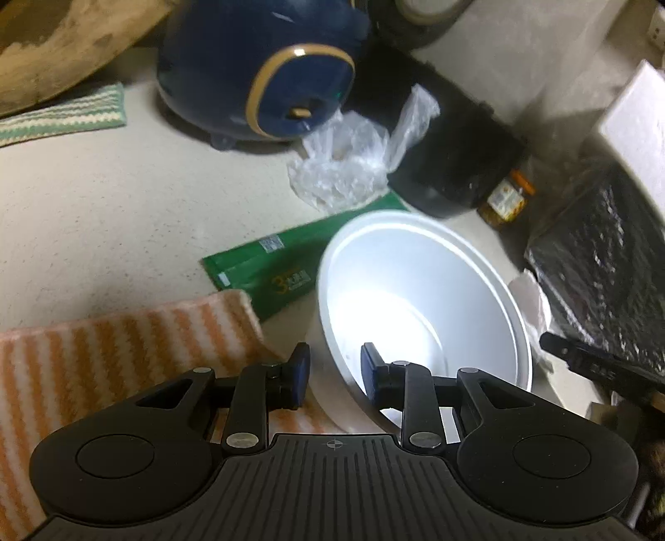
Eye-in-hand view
Comparing the spot at x=408, y=410 with the spot at x=373, y=378, the nearer to the camera is the spot at x=408, y=410.
Between the spot at x=297, y=327 and the spot at x=210, y=104, the distance is 206 mm.
The straight-line distance between the spot at x=594, y=309 and the spot at x=500, y=239 is 227 mm.
As the crow flies, the spot at x=408, y=410 to the spot at x=306, y=472 is 33 mm.
Measured from the camera, the farther of the spot at x=500, y=239 and the spot at x=594, y=309 is the spot at x=500, y=239.
The spot at x=210, y=104 has a depth from the camera of 228 mm.
The camera sees the spot at x=297, y=327 at a depth of 208 mm.
